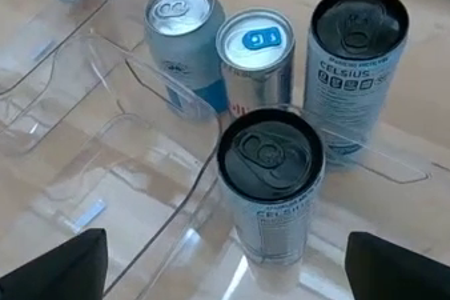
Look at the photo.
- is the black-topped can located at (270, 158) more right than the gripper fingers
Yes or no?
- Yes
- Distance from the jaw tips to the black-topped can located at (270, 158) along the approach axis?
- 5 inches
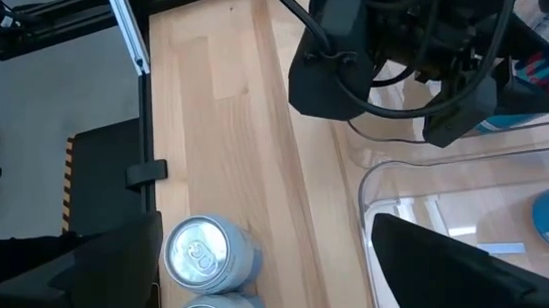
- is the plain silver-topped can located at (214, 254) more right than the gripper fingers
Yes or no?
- No
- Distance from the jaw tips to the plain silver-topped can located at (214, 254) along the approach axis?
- 5 inches
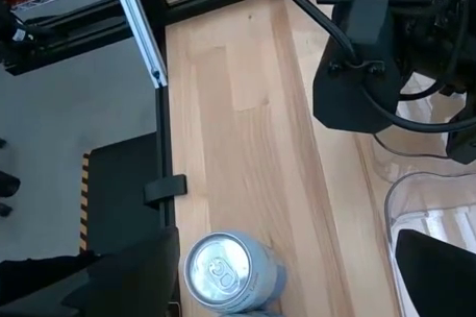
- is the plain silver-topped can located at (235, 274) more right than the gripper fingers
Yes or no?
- No
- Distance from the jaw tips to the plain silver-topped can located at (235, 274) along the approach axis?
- 4 inches
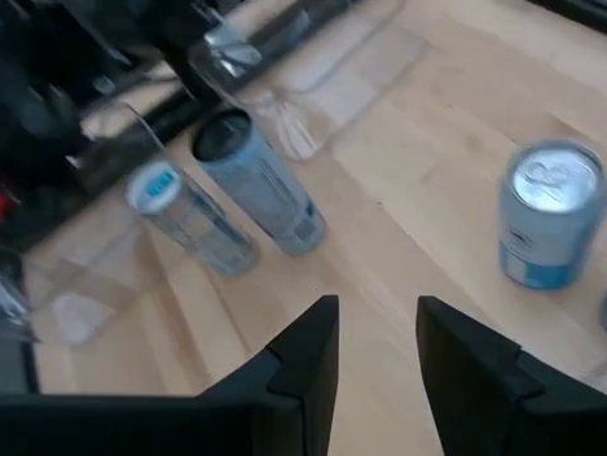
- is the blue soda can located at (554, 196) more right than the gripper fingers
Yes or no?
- Yes
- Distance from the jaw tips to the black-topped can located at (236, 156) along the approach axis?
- 9 inches
